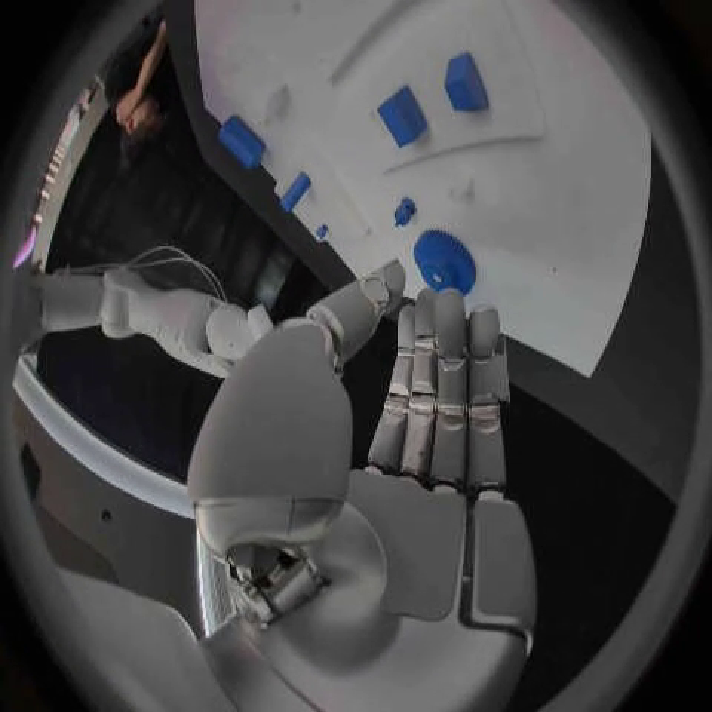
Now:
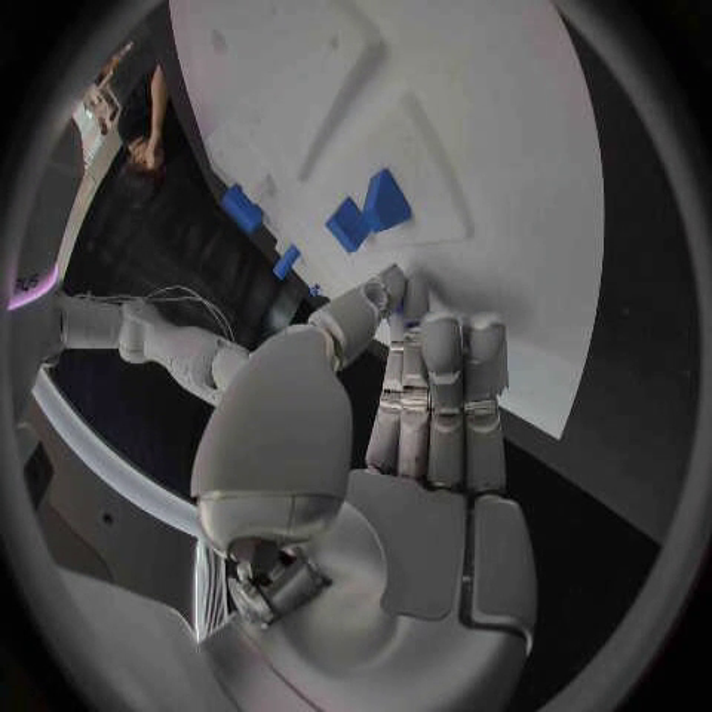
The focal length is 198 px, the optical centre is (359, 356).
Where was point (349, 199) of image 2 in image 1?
[406, 88]
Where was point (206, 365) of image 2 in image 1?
[199, 329]
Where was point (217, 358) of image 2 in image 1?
[210, 319]
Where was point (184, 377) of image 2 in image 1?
[175, 345]
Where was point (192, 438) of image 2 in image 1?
[185, 416]
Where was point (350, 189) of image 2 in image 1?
[411, 76]
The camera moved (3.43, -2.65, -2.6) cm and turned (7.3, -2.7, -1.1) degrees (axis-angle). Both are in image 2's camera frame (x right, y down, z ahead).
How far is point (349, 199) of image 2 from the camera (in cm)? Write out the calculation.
Match in image 1: (406, 88)
Lens distortion: too large to triangulate
Depth ≈ 10.0 cm
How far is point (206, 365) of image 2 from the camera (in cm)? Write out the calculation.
Match in image 1: (199, 329)
Lens distortion: too large to triangulate
Depth ≈ 33.6 cm
